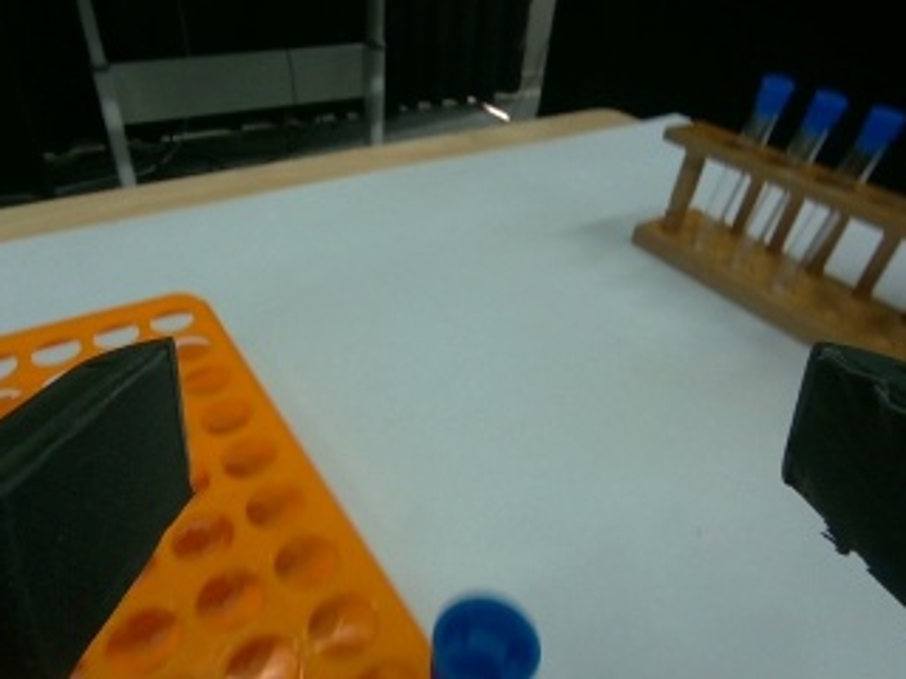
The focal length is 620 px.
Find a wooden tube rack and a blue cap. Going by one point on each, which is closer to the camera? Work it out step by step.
Wooden tube rack: at (825, 309), depth: about 36.6 cm
Blue cap: at (482, 635), depth: about 9.5 cm
Comparison: 9.5 < 36.6
Answer: blue cap
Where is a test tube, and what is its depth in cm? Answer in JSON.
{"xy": [830, 103], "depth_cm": 32.7}
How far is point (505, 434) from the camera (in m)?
0.288
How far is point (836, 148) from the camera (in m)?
1.011
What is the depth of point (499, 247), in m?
0.431
